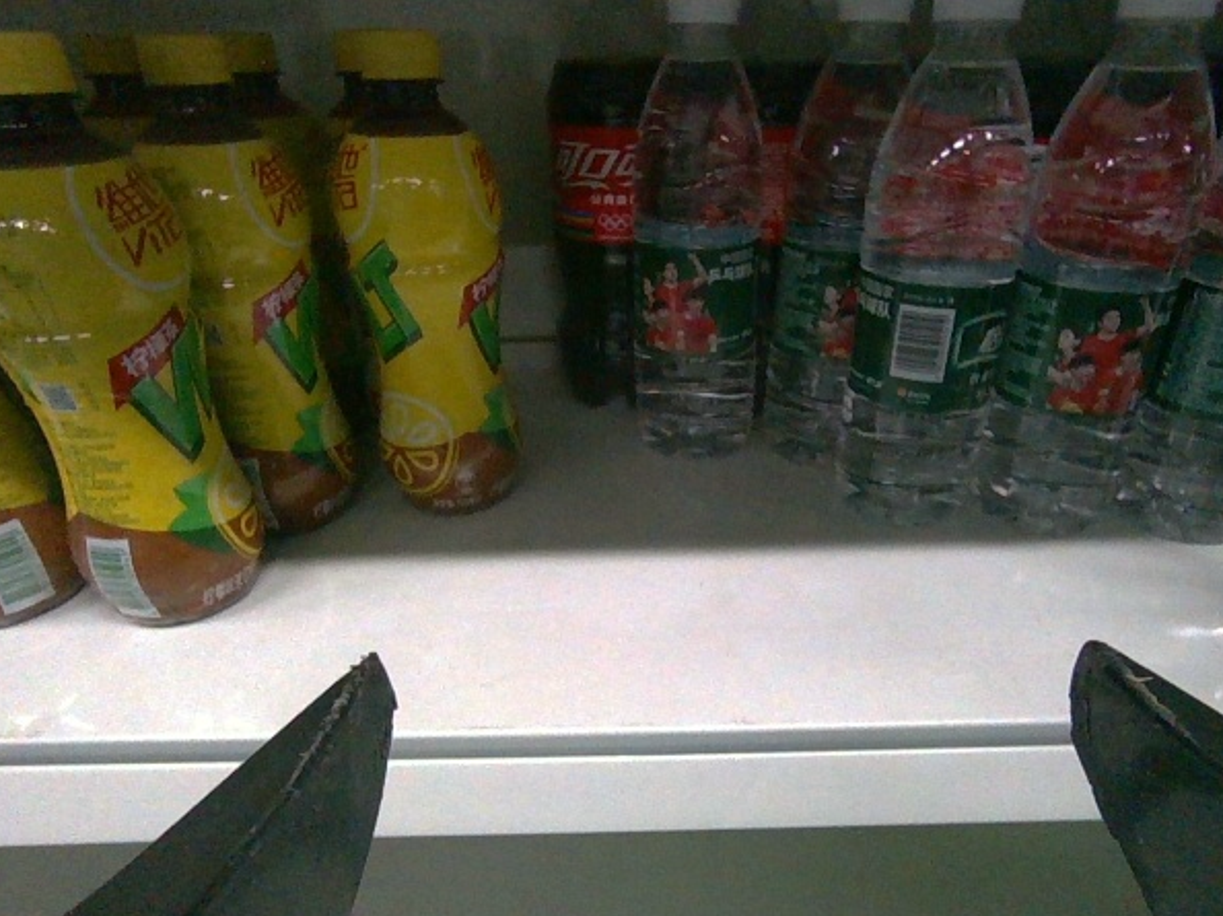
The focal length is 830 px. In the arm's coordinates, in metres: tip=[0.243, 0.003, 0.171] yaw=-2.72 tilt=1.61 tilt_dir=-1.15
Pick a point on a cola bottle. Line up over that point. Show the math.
Cola bottle: pixel (593, 202)
Going straight down, the gripper lands: below the picture
Error right in the picture ≈ -0.040 m
Error up in the picture ≈ 0.388 m
Picture right, in the arm's axes = (cos(yaw), sin(yaw)) = (cos(-2.72), sin(-2.72)) = (-0.912, -0.409)
Picture up, in the arm's axes = (-sin(yaw), cos(yaw)) = (0.409, -0.912)
Move = error right * picture right + error up * picture up = -0.040 * (-0.912, -0.409) + 0.388 * (0.409, -0.912) = (0.195, -0.337) m
Target = tip + move = (0.243, 0.003) + (0.195, -0.337) = (0.438, -0.334) m
Distance to move = sqrt(0.195^2 + (-0.337)^2) = 0.389 m
Lined up before the move (within 0.02 m)? 0.389 >= 0.02, so no
